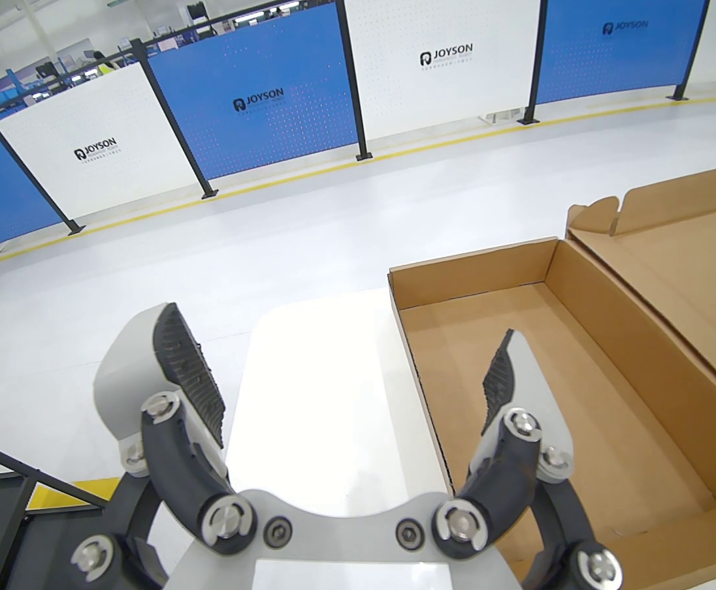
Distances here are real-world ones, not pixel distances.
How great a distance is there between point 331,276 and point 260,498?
63.28 inches

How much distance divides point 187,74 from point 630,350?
120.94 inches

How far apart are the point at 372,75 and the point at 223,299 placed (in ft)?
6.764

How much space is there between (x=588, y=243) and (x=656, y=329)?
125 millimetres

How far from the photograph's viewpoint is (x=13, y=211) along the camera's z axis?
253.6 centimetres

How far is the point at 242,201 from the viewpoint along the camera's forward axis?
255.7 centimetres

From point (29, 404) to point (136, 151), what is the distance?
2159 millimetres

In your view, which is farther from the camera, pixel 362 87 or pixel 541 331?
pixel 362 87

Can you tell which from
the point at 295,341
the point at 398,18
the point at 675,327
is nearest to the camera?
the point at 675,327

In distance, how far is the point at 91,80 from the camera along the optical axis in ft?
7.144

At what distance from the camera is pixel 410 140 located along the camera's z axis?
2884 mm

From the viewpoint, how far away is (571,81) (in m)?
2.547

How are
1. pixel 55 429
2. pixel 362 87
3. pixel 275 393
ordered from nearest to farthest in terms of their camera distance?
pixel 275 393 → pixel 55 429 → pixel 362 87

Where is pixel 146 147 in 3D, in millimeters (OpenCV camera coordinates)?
(-1775, -1253, 2519)

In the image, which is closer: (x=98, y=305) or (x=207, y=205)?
(x=98, y=305)

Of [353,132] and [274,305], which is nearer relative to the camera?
[274,305]

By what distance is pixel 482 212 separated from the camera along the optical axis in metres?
1.877

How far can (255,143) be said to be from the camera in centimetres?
268.5

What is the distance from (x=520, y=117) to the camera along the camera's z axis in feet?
9.099

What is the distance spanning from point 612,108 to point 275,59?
2843 millimetres

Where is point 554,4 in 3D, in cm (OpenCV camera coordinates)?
(137.9, -203.6, 218.8)

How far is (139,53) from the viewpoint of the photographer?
2199 mm

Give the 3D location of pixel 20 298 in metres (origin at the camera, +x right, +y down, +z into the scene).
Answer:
(-2.501, 0.012, 2.030)
